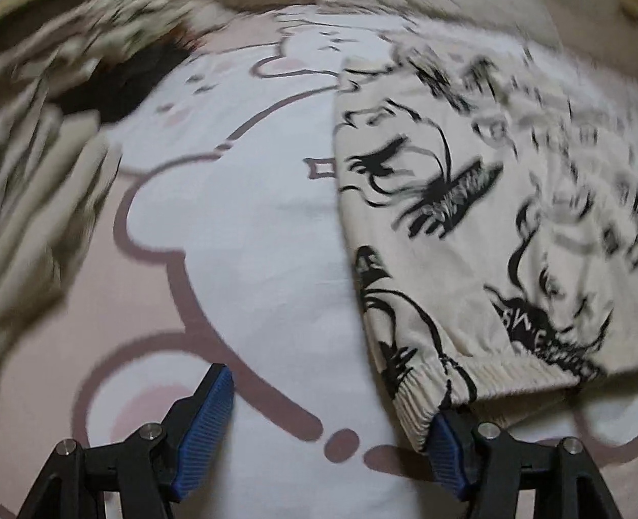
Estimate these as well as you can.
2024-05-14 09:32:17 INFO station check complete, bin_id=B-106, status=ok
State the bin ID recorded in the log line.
The bin ID recorded is B-106.
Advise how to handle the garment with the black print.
Pinch it gently by its gathered edge and lift slowly so the fabric doesn't bunch up.
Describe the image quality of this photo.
Slightly soft, with dim, muted lighting
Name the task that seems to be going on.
Handling or folding clothes
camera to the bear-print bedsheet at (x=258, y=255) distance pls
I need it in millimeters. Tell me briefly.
160 mm or so.
